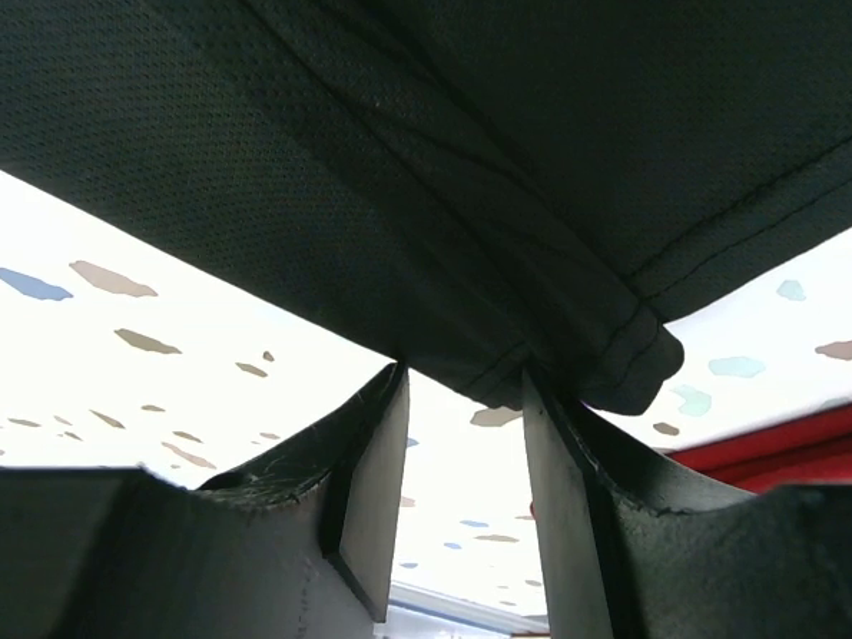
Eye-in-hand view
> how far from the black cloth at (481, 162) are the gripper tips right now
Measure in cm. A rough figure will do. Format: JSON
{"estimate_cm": 7}
